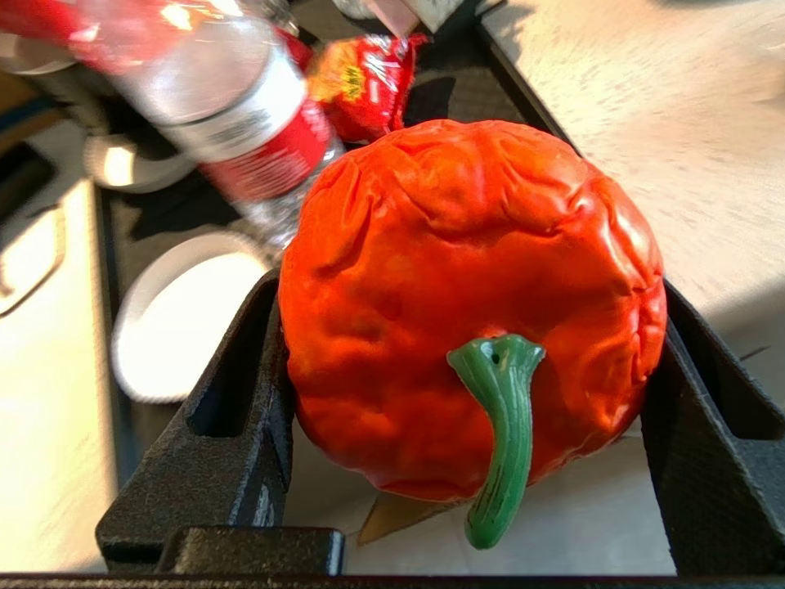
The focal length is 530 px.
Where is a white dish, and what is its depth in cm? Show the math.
Pixel: (172, 320)
Edges: (125, 392), (230, 232)
Span in the image = sqrt((230 - 125)^2 + (392 - 232)^2) = 191 px
Actual span: about 12.0 cm
Distance = focal length * actual span / span in the image = 530 * 12.0 / 191 = 33.3 cm
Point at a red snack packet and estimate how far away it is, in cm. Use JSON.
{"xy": [361, 83], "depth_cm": 33.9}
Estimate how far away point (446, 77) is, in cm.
38.0
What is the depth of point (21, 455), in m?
0.333
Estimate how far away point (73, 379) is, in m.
0.349
